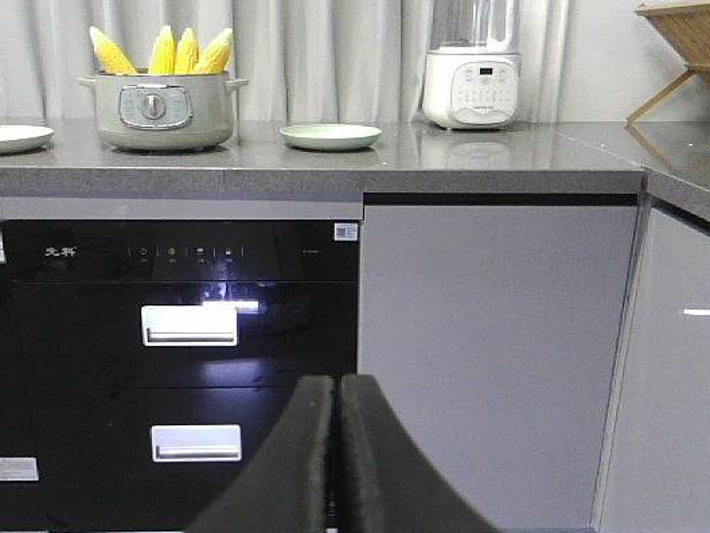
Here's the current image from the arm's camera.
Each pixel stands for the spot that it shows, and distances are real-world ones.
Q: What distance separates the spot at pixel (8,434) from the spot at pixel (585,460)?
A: ~1069 mm.
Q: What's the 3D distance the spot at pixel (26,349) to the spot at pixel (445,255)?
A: ~740 mm.
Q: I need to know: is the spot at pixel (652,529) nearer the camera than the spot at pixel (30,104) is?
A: Yes.
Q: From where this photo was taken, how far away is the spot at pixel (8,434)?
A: ~1205 mm.
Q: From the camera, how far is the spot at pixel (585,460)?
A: ~1297 mm.
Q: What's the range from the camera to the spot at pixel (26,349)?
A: ~1152 mm.
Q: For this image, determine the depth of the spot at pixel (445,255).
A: ~1129 mm.
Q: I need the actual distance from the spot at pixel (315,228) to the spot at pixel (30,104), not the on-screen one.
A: ~955 mm.
